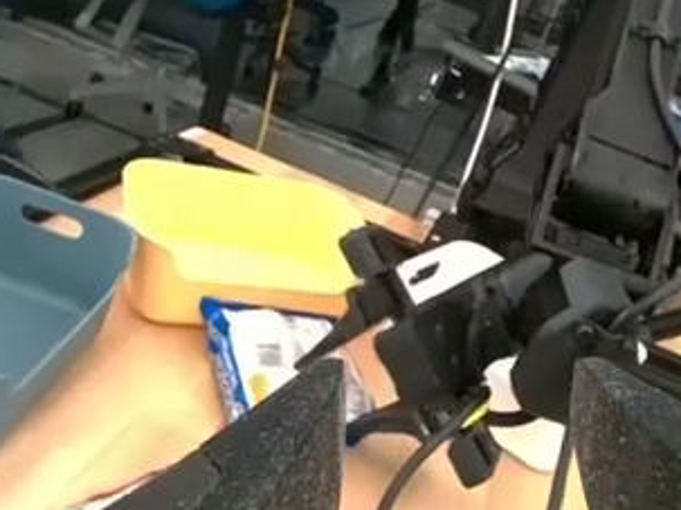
1. Tell me the distance from the camera to the surface at (275, 12). Give it in metres. Roughly is fine.
about 2.4 meters
2. What is the distance between the camera and the surface at (115, 30)? Give it in metres. Roughly is fine.
about 2.6 meters
3. farther from camera: the surface at (286, 207) or the surface at (365, 19)?
the surface at (365, 19)
4. I'd like the distance from the camera to the surface at (367, 73). Give it in metres. Roughly is fine.
about 3.5 meters
5. Could you figure out which of the surface at (86, 311) and the surface at (82, 73) is farther away?
the surface at (82, 73)
6. distance from the surface at (275, 12) to the surface at (367, 73)? Give it in metres. Roughly is fine.
about 1.1 meters
